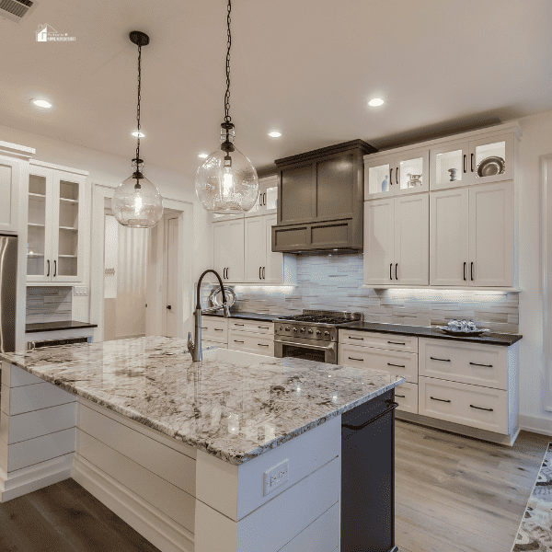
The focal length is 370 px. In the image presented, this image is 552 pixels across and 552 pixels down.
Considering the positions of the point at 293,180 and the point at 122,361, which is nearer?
the point at 122,361

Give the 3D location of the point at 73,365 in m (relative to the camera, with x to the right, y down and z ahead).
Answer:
(-1.04, 0.46, 1.89)

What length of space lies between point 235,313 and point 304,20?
161 inches

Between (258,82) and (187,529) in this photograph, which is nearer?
(187,529)

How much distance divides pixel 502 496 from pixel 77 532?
2492 millimetres

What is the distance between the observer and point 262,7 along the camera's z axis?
2.10 meters

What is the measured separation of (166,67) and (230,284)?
10.7 ft

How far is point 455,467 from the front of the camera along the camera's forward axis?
106 inches

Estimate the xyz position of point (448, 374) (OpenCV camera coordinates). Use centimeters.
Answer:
(153, 88, 328)

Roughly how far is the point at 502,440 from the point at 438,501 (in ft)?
3.89

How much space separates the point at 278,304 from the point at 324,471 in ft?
13.3

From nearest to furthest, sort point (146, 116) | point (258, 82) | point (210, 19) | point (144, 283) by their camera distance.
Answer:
1. point (210, 19)
2. point (258, 82)
3. point (146, 116)
4. point (144, 283)

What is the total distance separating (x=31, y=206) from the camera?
3816mm

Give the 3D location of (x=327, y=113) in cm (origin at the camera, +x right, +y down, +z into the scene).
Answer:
(48, -150, 342)

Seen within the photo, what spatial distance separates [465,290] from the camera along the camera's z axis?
139 inches

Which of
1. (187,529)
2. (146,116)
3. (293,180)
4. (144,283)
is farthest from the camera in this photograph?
(144,283)

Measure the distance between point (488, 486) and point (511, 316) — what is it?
1657 mm

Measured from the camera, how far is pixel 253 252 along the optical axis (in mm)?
5168

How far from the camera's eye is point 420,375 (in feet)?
11.2

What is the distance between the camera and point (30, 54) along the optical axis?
8.39ft

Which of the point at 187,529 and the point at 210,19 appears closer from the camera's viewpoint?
the point at 187,529

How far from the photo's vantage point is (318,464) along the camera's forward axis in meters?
1.23

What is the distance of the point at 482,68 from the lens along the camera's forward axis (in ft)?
8.63
